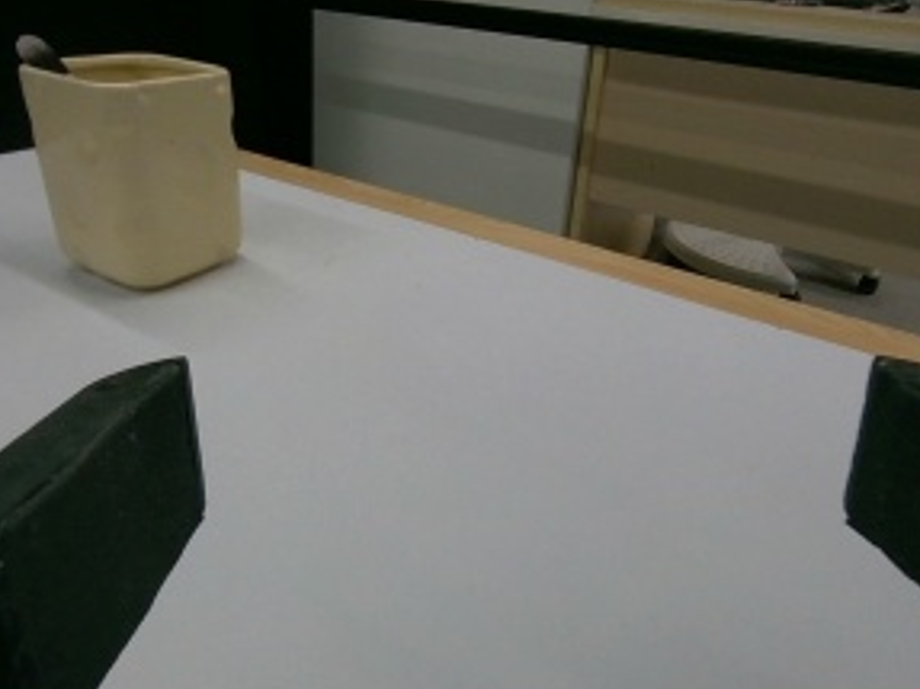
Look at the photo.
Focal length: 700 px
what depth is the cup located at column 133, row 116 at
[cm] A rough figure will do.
roughly 33 cm

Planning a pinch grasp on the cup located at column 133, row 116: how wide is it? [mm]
roughly 95 mm

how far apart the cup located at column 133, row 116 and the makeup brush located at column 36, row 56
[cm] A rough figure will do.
roughly 7 cm

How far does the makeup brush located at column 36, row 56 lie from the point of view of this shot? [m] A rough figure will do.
roughly 0.35 m

